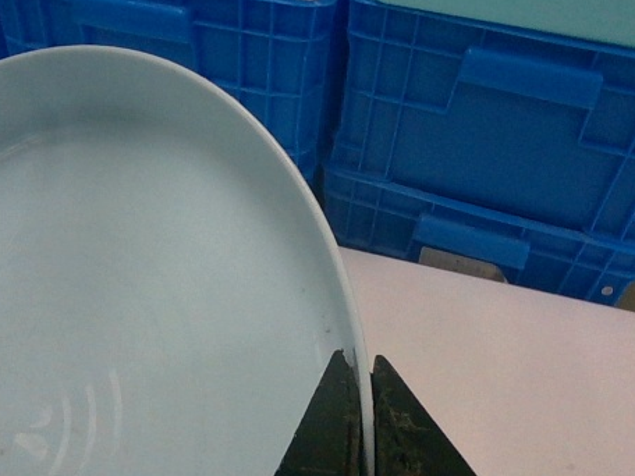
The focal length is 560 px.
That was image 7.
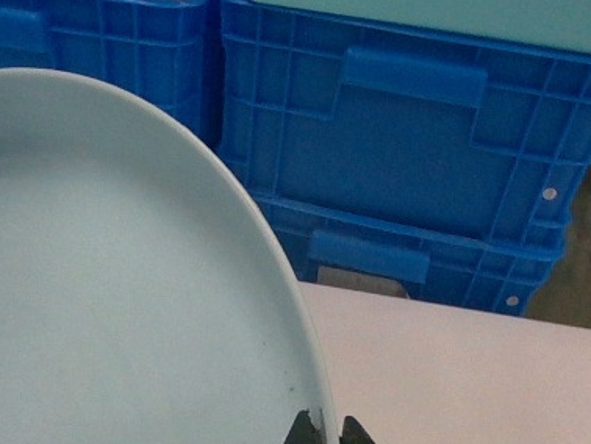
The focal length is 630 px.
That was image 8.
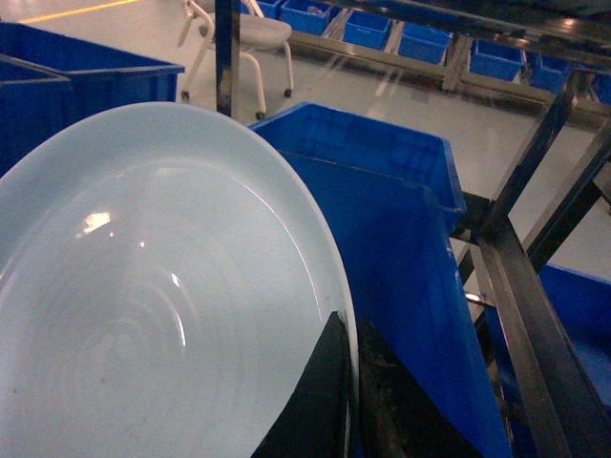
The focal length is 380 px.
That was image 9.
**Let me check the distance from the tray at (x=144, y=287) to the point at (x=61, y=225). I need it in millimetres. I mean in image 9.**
My estimate is 46 millimeters.

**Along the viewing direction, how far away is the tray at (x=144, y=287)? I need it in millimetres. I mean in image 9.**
Around 134 millimeters.

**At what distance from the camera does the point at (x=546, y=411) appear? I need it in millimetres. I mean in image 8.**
Somewhere near 444 millimeters.

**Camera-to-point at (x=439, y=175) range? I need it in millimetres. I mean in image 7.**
509 millimeters.

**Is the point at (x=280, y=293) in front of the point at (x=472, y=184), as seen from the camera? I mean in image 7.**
yep

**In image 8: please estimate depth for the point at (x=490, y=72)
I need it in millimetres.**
The camera is 470 millimeters from the point at (x=490, y=72).

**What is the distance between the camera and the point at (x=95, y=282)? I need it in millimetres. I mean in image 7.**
I'd estimate 133 millimeters.

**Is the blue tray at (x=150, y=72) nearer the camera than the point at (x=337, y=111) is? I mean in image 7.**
yep

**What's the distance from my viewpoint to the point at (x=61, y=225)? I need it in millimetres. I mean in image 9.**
Around 148 millimeters.

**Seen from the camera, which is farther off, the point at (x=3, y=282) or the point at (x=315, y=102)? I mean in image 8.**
The point at (x=315, y=102), I'd say.

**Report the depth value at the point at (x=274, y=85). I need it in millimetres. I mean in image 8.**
The point at (x=274, y=85) sits about 507 millimeters away.

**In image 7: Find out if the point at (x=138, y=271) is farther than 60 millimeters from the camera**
yep

